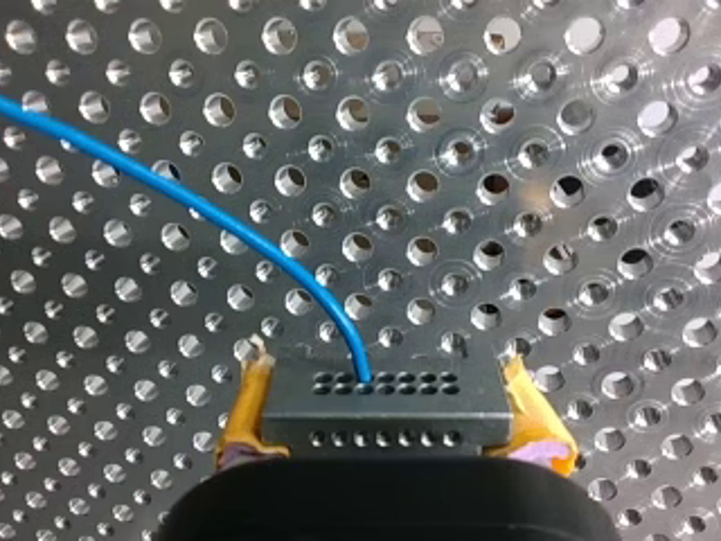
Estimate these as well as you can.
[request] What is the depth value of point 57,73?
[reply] 8.3in
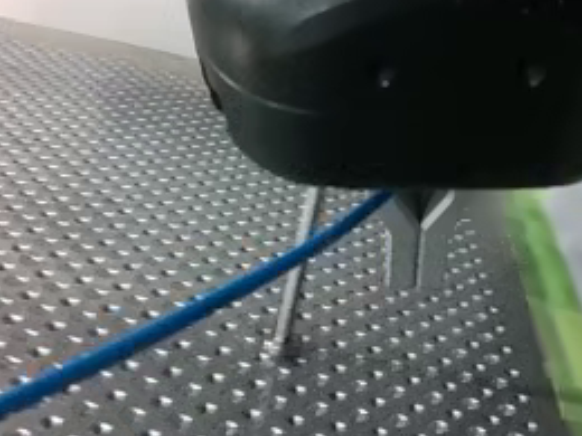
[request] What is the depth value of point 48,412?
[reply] 11.6in
